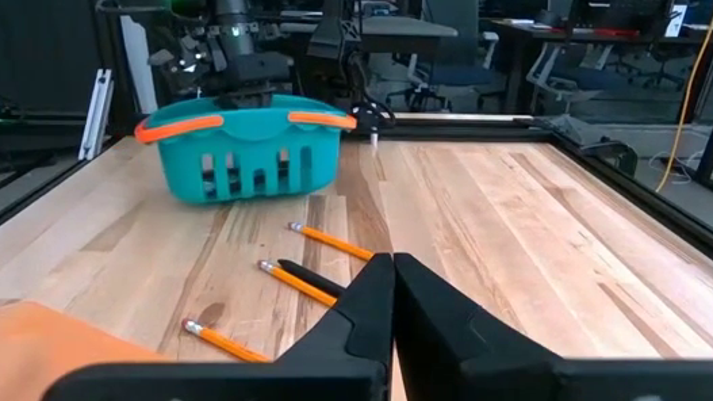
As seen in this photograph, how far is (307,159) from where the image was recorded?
496 mm

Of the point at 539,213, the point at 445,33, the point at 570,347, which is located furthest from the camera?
the point at 445,33

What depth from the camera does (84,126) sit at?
70.0 cm

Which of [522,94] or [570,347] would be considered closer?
[570,347]

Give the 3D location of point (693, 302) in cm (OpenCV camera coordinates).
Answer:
(29.1, 8.8, 37.9)

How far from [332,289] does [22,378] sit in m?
0.215

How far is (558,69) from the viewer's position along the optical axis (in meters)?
3.290

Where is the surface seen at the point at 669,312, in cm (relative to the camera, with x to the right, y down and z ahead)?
(26.1, 9.3, 36.6)

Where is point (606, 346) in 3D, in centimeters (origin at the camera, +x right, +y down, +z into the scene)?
(18.7, 10.9, 32.8)

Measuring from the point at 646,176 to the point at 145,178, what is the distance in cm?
323.1

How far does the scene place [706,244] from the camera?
0.456 metres

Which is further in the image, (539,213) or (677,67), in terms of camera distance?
(677,67)

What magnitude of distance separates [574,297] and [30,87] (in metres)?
0.836

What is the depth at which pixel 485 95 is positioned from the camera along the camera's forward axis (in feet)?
11.149

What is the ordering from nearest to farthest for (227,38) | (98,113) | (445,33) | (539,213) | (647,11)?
(227,38) → (539,213) → (98,113) → (445,33) → (647,11)

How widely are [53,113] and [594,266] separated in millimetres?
821

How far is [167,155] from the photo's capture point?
0.452 m

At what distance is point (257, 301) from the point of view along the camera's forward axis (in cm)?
35.9

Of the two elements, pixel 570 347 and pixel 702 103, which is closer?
pixel 570 347

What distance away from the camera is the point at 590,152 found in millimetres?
671

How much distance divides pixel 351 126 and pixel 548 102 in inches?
129.97

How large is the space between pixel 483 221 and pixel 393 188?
4.96 inches

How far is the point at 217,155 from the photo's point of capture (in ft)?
1.484
